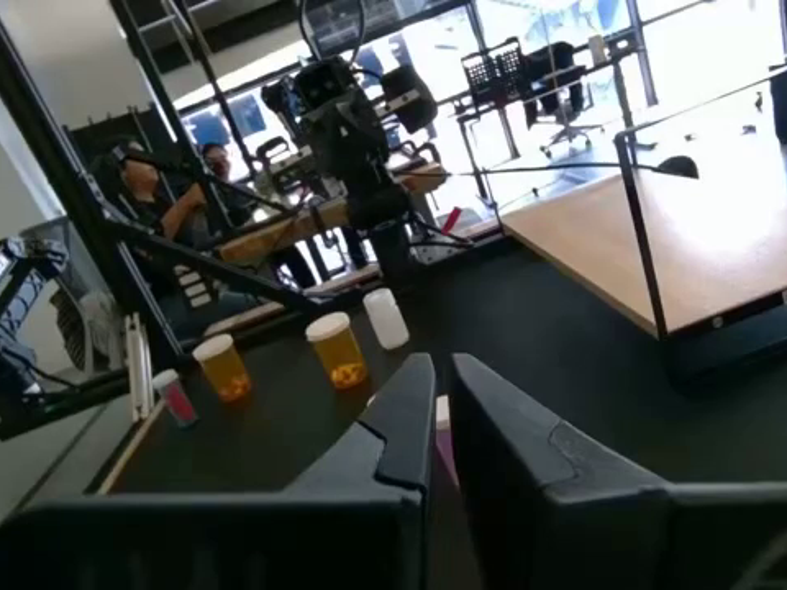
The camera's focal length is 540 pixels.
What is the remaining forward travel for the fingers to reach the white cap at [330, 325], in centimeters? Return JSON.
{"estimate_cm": 40.9}
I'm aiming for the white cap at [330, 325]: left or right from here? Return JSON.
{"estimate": "left"}
